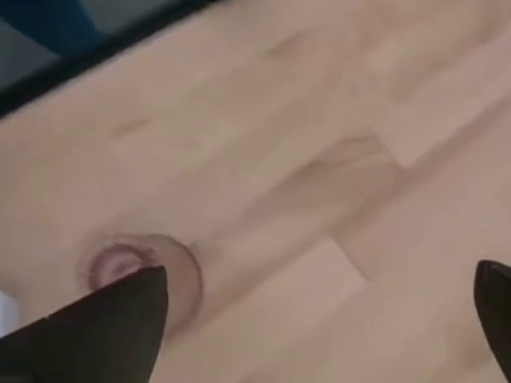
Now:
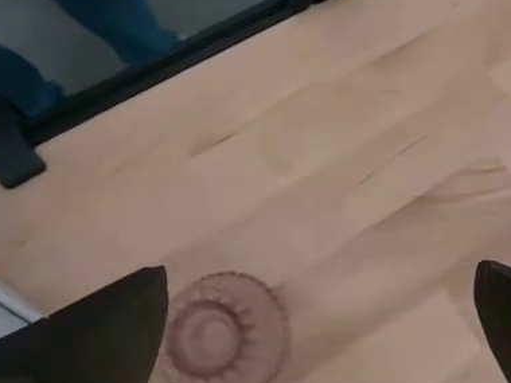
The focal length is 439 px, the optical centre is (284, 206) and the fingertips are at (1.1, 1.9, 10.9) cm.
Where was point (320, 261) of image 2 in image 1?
[228, 220]
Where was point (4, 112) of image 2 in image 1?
out of view
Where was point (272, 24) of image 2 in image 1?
[174, 20]
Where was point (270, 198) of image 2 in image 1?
[184, 172]
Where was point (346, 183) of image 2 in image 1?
[248, 156]
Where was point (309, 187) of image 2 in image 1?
[217, 161]
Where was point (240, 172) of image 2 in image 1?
[157, 152]
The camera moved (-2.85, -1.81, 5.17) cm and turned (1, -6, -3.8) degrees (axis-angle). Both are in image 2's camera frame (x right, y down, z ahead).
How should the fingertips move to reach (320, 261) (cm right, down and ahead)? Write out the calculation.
Same point in image 1: (228, 220)
Lens distortion: small
Corrected for the turn = (228, 220) rotated by (-1, 6, 3.8) degrees = (273, 225)
Shift in x = 273 - 320 = -47 px
Pixels from centre = 273 - 284 = -11 px
Depth = (focal length * move right - pixels from centre * move ahead) / shift = (439 * (-2.85) - (-11) * 5.17) / (-47) = (-1251.15 - (-56.87)) / (-47) = -1194.28 / (-47) = 25.4 cm
Right of the camera = (x - centre x) * depth / focal length = (320 - 284) * 25.4 / 439 = 2.1 cm
Down from the camera = (y - centre y) * depth / focal length = (261 - 206) * 25.4 / 439 = 3.2 cm
Offset = (right, down, depth) - fingertips = (2.1, 3.2, 25.4) - (1.1, 1.9, 10.9) = (1.0, 1.3, 14.5) cm
Would the fingertips close on that exact spot? no
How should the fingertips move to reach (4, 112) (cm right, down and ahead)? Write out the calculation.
Same point in image 1: out of view, so can't triangulate
Depth: about 26.5 cm
Right of the camera: about -17.1 cm
Down from the camera: about -5.7 cm
Offset = (right, down, depth) - fingertips = (-17.1, -5.7, 26.5) - (1.1, 1.9, 10.9) = (-18.2, -7.6, 15.6) cm
Would the fingertips close on that exact spot? no
